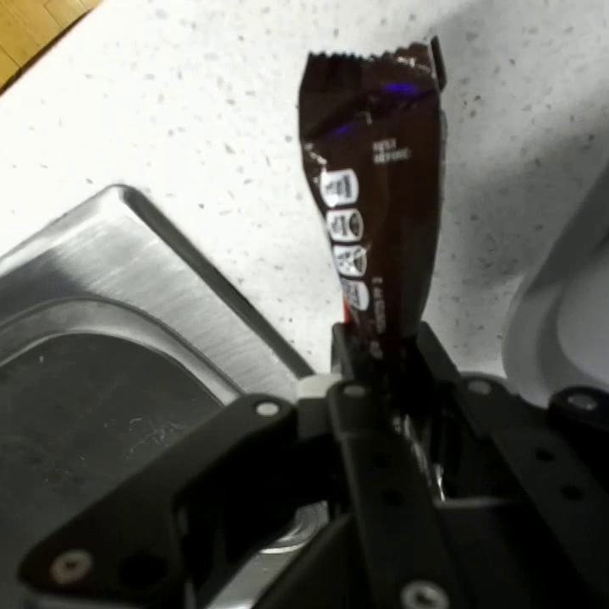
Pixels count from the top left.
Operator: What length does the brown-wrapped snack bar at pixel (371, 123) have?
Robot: I make the brown-wrapped snack bar at pixel (371, 123) about 0.068 m.
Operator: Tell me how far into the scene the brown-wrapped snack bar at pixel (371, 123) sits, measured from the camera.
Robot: Roughly 0.119 m from the viewpoint.
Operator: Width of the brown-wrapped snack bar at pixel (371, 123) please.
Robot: Probably around 0.026 m.
